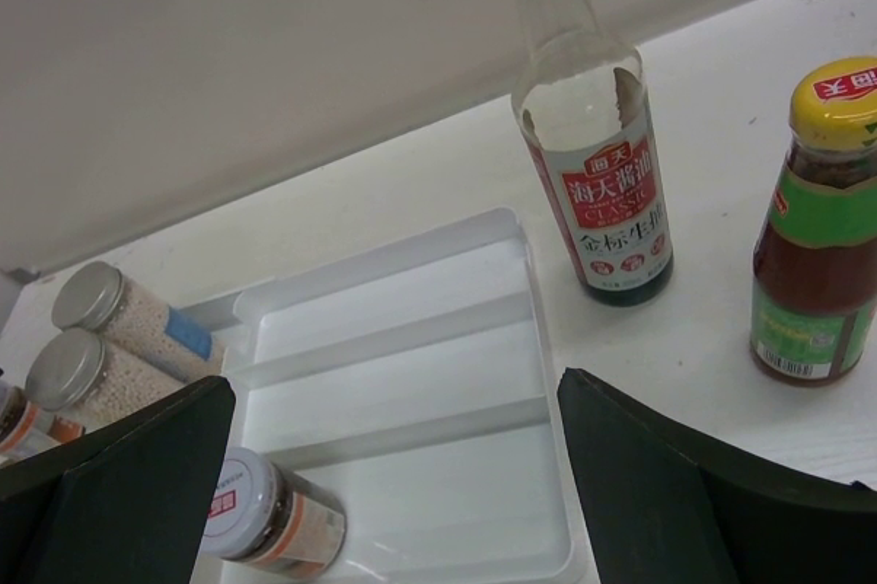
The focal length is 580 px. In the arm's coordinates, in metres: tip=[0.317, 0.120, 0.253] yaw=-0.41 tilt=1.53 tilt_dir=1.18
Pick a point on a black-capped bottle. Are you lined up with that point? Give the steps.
Black-capped bottle: pixel (593, 160)
Spot straight below the gripper: (593, 573)
Error right in the picture ≈ 0.063 m
Error up in the picture ≈ 0.155 m
Picture right, in the arm's axes = (cos(yaw), sin(yaw)) = (cos(-0.41), sin(-0.41)) = (0.917, -0.399)
Picture up, in the arm's axes = (-sin(yaw), cos(yaw)) = (0.399, 0.917)
Move = error right · picture right + error up · picture up = 0.063 · (0.917, -0.399) + 0.155 · (0.399, 0.917) = (0.120, 0.117) m
Target = tip + move = (0.317, 0.120) + (0.120, 0.117) = (0.437, 0.237) m
Distance to move = √(0.120² + 0.117²) = 0.168 m
Lined up (within 0.02 m)? 0.168 ≥ 0.02, so no
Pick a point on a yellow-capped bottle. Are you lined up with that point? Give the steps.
Yellow-capped bottle: pixel (819, 233)
Spot straight below the gripper: (593, 573)
Error right in the picture ≈ 0.134 m
Error up in the picture ≈ 0.082 m
Picture right, in the arm's axes = (cos(yaw), sin(yaw)) = (cos(-0.41), sin(-0.41)) = (0.917, -0.399)
Picture up, in the arm's axes = (-sin(yaw), cos(yaw)) = (0.399, 0.917)
Move = error right · picture right + error up · picture up = 0.134 · (0.917, -0.399) + 0.082 · (0.399, 0.917) = (0.156, 0.022) m
Target = tip + move = (0.317, 0.120) + (0.156, 0.022) = (0.473, 0.142) m
Distance to move = √(0.156² + 0.022²) = 0.158 m
Lined up (within 0.02 m)? 0.158 ≥ 0.02, so no
